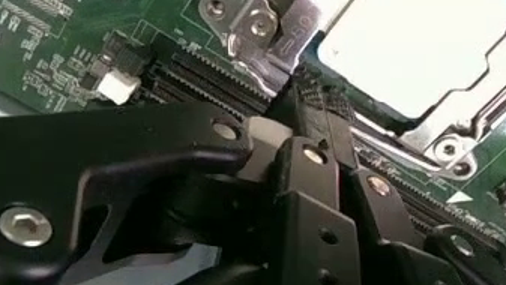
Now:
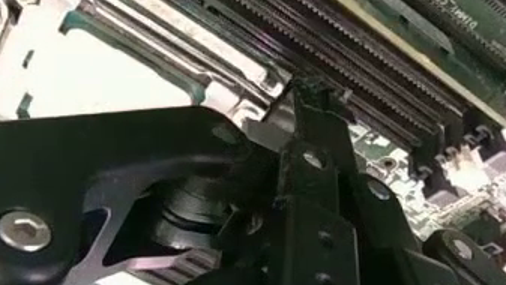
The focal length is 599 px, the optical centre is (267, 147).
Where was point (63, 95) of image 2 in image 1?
[365, 28]
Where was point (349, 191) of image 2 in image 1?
on the gripper
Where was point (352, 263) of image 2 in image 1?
on the gripper
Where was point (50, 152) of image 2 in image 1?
on the gripper
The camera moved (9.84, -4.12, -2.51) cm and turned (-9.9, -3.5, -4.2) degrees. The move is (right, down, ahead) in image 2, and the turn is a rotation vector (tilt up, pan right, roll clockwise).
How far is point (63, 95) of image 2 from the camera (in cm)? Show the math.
In image 1: (365, 28)
Lens distortion: small
Without the rotation = (365, 28) rotated by (9.9, 3.5, 4.2) degrees = (422, -77)
Parallax in x = 422 - 63 = 359 px
Pixels from centre = 422 - 267 = 155 px
Depth = (focal length * move right - pixels from centre * move ahead) / parallax = (599 * 9.84 - 155 * (-2.51)) / 359 = (5894.16 - (-389.05)) / 359 = 6283.21 / 359 = 17.5 cm
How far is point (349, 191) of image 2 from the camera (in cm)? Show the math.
In image 1: it moves with the camera, so can't triangulate
Estimated depth ≈ 11.9 cm
